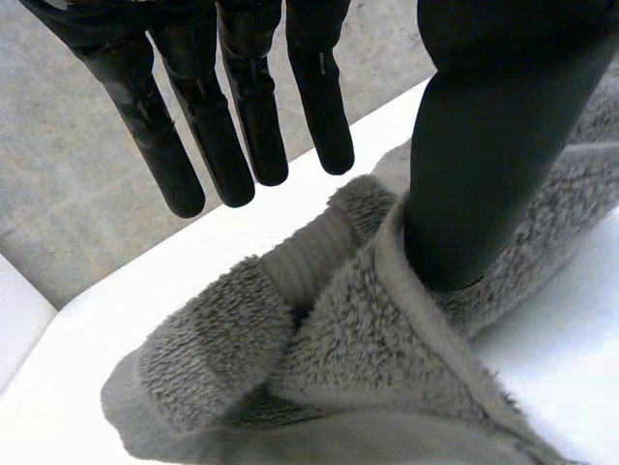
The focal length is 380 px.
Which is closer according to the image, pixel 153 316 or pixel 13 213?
pixel 153 316

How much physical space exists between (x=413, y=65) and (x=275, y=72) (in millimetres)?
265

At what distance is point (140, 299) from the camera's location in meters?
0.486

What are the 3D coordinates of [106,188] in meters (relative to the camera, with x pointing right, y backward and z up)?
(-0.325, -0.603, 0.075)

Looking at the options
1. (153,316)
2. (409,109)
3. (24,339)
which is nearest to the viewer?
(153,316)

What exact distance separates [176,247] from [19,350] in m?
0.237

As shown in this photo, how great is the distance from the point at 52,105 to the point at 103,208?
0.541 ft

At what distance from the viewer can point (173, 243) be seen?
2.000ft

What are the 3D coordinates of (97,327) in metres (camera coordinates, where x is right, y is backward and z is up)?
(-0.267, -0.472, -0.116)

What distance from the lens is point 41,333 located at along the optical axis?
54.2 cm

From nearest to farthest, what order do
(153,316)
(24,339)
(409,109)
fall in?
1. (153,316)
2. (24,339)
3. (409,109)

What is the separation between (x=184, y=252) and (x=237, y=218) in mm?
92

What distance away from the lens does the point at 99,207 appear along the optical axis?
0.606m

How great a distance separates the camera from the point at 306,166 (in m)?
0.619

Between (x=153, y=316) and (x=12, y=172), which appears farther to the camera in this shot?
(x=12, y=172)

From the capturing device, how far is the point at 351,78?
2.222 ft

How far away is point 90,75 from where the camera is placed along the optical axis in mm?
556

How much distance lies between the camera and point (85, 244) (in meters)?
0.615

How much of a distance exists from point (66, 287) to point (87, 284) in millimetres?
32

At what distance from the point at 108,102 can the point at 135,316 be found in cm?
33.7

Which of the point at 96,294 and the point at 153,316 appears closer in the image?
the point at 153,316

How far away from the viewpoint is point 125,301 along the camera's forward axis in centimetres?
50.4

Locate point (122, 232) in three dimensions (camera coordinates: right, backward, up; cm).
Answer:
(-31.2, -62.7, 0.5)
